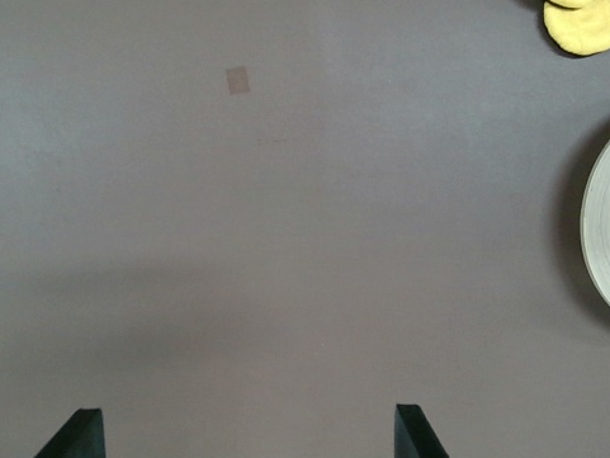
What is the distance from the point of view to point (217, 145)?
571 millimetres

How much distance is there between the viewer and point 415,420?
13.6cm

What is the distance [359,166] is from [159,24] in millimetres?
282

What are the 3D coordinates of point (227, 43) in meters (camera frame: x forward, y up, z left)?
(0.557, 0.212, 0.089)

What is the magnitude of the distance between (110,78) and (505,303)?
539 millimetres

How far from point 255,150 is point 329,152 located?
0.086 meters

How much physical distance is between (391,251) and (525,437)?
0.965 feet

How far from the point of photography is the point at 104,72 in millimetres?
557

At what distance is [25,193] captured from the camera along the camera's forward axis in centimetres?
57.2

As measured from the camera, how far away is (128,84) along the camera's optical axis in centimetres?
56.0

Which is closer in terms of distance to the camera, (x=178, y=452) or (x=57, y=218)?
(x=57, y=218)

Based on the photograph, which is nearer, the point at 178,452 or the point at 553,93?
the point at 553,93

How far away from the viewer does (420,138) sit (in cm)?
57.7

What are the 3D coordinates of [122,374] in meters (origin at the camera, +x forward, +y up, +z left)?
(0.602, -0.182, 0.228)

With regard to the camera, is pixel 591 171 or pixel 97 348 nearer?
pixel 591 171

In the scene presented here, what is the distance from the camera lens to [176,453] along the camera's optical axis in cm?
61.7

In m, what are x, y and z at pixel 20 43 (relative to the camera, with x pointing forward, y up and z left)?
(0.551, 0.215, 0.329)

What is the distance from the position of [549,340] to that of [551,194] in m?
0.178

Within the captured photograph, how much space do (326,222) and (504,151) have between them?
22.2cm

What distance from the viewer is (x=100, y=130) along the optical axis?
0.565 meters

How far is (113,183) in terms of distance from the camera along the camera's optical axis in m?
0.573
